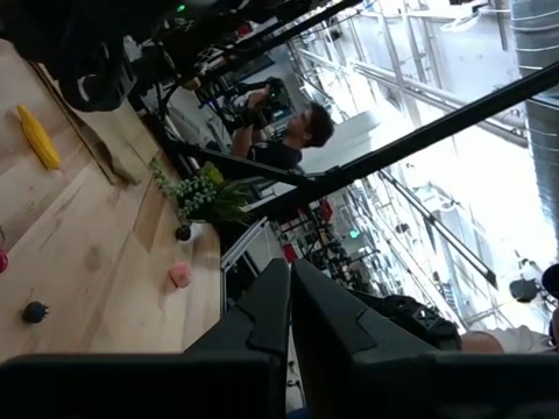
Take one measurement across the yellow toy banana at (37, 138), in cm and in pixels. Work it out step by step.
Physical size ≈ 6.8 cm
Edges: (18, 105), (56, 168)
Size in pixels = sqrt((56 - 18)^2 + (168 - 105)^2) = 74 px
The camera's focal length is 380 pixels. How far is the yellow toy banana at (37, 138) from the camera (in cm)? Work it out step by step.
Distance = focal length * physical size / size in pixels = 380 * 6.8 / 74 = 34.9 cm
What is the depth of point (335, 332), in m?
0.07
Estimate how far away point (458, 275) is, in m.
4.34
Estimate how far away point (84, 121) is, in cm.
46.4
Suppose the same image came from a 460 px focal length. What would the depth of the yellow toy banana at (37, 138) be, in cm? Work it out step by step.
Distance = focal length * physical size / size in pixels = 460 * 6.8 / 74 = 42.3 cm
